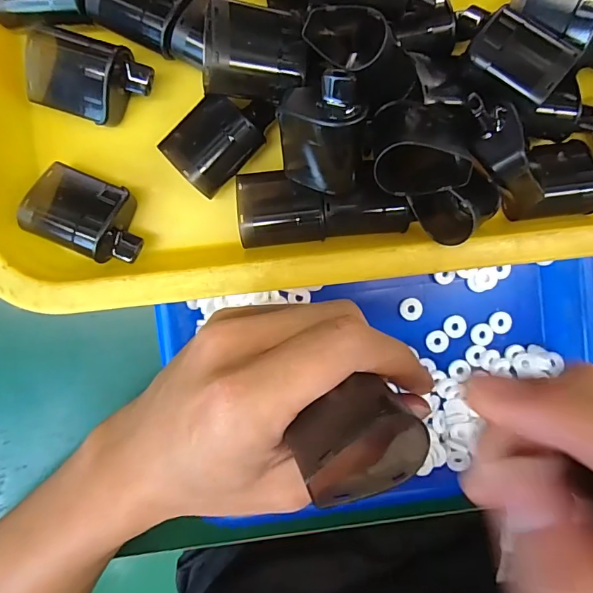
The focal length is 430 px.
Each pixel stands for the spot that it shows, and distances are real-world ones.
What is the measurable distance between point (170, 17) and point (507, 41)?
0.502ft

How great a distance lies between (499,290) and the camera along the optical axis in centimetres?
26.2

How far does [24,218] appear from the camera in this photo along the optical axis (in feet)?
0.673

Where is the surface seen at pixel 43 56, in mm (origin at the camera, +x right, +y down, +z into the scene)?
(-125, -120, 208)

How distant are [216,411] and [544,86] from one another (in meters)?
0.185

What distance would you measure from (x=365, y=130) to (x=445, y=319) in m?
0.131

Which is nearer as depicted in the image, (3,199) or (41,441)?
(3,199)

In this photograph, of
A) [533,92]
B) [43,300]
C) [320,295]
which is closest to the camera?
[533,92]

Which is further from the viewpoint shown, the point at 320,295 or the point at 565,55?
the point at 320,295

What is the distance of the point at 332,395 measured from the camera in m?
0.138

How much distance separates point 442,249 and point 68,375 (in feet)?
0.752

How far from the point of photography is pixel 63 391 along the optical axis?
271 millimetres

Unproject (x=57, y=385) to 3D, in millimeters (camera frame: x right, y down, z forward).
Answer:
(-145, 53, 272)

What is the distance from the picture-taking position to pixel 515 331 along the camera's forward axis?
266 millimetres

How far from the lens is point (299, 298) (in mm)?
261

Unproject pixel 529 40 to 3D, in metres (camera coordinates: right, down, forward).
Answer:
(0.103, -0.114, 0.178)

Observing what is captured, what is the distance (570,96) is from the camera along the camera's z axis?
0.647 feet

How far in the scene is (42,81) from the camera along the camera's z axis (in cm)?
21.2

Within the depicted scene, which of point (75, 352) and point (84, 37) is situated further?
point (75, 352)

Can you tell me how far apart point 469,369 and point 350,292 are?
0.087m

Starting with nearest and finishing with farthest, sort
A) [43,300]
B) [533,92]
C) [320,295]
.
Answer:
[533,92] → [43,300] → [320,295]

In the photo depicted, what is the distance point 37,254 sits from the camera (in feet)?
0.687

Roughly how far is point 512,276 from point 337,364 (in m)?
0.178
